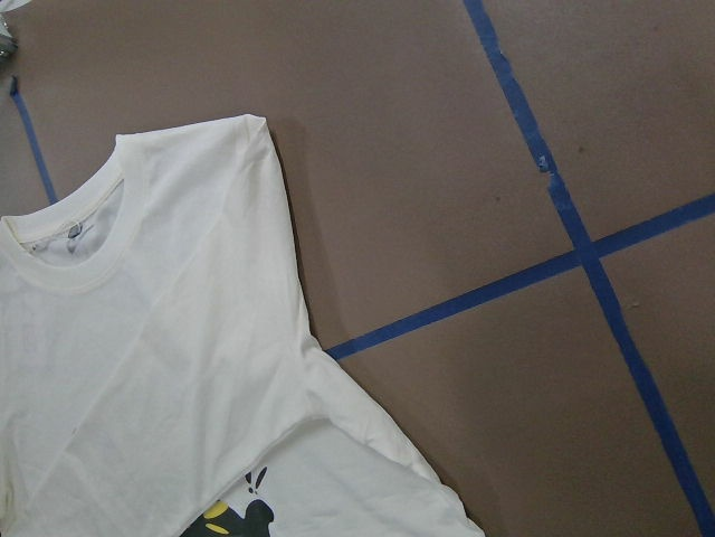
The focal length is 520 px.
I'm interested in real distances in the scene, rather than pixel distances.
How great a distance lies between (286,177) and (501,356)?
198 millimetres

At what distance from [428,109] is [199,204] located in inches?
7.78

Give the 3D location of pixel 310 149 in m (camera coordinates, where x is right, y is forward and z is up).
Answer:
(-0.036, 0.376, 0.085)

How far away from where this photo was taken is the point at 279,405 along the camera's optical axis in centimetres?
38.1

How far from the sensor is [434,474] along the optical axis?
344 millimetres

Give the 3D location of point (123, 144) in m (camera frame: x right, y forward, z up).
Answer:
(-0.200, 0.439, 0.104)

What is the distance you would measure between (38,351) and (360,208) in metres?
0.357

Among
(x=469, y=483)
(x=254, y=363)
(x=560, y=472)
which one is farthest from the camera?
(x=254, y=363)

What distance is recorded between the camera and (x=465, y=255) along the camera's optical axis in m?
0.333

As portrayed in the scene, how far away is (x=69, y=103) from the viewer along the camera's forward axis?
46.8cm

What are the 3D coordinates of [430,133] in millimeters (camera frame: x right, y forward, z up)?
(47, 339, 87)

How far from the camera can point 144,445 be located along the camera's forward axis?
442 millimetres

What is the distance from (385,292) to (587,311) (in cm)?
12.7

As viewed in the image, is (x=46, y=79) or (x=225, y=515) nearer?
(x=225, y=515)

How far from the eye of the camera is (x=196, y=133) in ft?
1.353

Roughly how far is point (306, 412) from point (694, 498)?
242mm

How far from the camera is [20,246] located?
50.2 centimetres

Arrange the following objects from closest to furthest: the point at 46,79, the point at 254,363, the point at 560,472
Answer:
the point at 560,472, the point at 254,363, the point at 46,79

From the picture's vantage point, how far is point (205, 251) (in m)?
0.412

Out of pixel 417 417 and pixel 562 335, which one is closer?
pixel 562 335

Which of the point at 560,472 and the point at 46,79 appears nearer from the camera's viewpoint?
the point at 560,472

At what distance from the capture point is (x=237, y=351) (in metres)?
0.398

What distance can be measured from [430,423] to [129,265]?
28.6 centimetres
